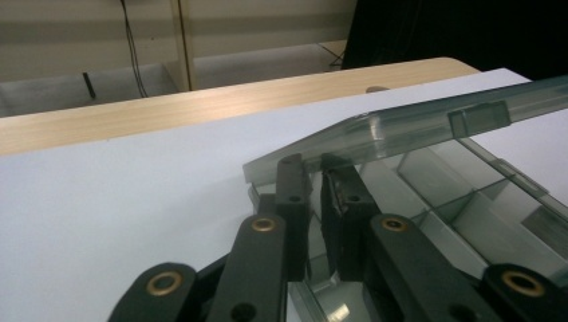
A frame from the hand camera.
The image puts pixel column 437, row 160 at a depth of 22.7cm.
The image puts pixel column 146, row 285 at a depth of 5.7cm.
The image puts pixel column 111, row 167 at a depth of 24.1cm.
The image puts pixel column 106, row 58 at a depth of 116.1cm.
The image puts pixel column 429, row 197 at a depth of 19.7cm.
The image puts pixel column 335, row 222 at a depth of 7.9cm.
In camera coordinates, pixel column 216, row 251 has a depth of 19.5cm.
